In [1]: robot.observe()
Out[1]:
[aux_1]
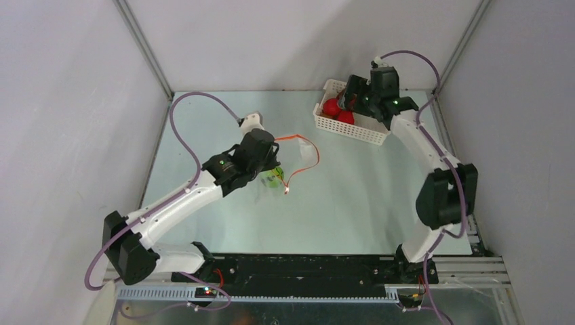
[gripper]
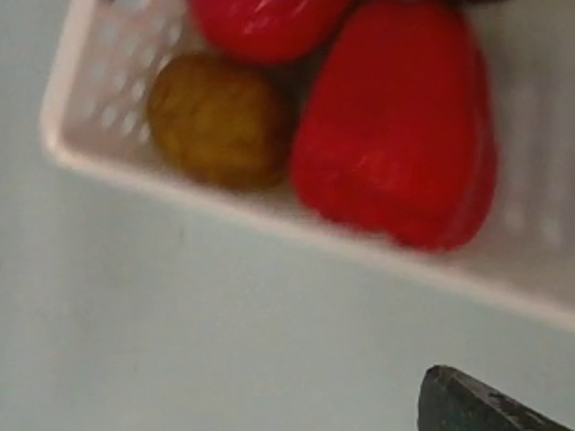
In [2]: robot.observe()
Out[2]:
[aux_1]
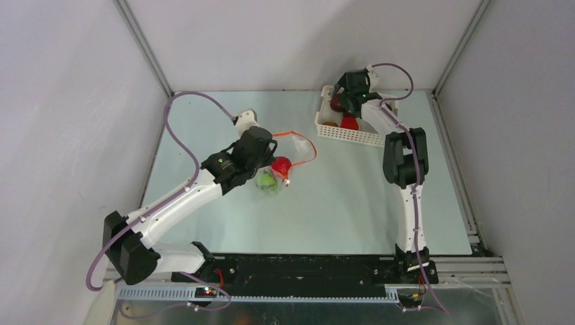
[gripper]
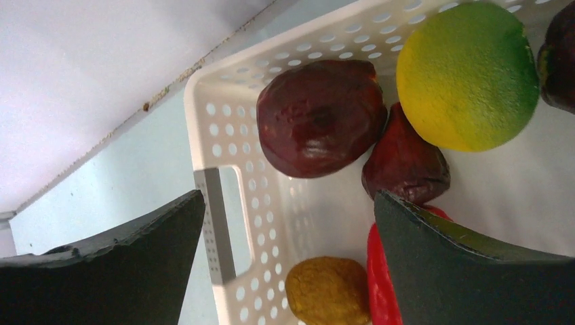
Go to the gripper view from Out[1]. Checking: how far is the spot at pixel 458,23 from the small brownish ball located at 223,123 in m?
Around 0.095 meters.
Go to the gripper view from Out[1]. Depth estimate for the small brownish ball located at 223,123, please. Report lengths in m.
0.330 meters from the camera.
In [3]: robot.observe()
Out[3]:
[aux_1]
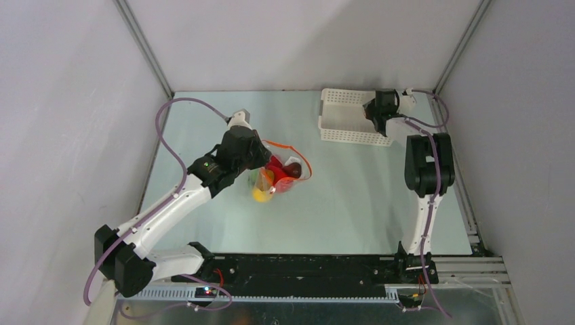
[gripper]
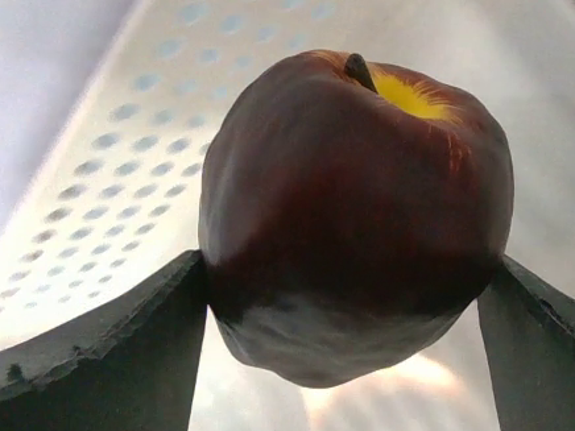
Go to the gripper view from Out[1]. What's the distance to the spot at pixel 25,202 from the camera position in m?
Around 0.403 meters.
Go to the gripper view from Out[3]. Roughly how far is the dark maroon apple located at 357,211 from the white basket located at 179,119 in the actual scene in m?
Around 0.136 meters.
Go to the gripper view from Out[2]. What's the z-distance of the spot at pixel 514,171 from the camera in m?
Its depth is about 0.177 meters.
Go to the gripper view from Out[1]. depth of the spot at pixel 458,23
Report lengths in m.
0.306 meters or so.
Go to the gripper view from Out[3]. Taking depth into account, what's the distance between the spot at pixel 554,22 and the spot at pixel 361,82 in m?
0.088 meters or so.
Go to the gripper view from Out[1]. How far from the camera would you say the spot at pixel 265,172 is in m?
0.334 meters or so.
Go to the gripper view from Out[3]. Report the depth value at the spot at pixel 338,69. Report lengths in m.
The camera is 0.114 meters from the spot at pixel 338,69.
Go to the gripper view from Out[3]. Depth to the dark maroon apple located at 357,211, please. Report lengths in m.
Close to 0.098 meters.
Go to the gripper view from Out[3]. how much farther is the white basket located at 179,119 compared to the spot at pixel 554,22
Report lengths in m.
About 0.053 meters further away.
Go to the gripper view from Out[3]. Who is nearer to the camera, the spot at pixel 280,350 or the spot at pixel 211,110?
The spot at pixel 280,350 is closest.
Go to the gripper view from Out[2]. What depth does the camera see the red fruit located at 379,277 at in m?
The camera is 0.167 meters from the red fruit located at 379,277.
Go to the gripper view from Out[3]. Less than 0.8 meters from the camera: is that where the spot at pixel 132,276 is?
Yes.
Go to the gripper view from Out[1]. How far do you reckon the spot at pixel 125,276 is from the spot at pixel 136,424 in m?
Approximately 0.071 meters.
